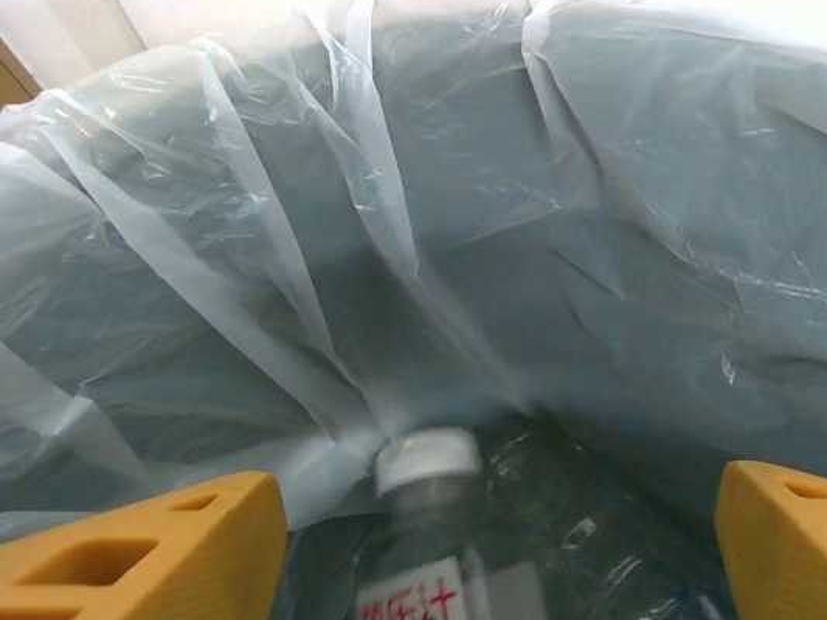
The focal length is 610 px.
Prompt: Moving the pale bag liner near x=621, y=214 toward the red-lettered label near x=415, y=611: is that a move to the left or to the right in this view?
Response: left

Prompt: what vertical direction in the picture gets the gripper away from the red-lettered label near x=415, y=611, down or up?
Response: up

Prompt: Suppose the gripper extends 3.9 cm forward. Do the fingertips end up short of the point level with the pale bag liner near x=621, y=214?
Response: yes

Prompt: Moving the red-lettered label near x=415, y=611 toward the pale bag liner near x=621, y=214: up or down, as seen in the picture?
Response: up

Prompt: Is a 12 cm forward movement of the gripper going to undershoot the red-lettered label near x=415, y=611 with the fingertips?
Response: no

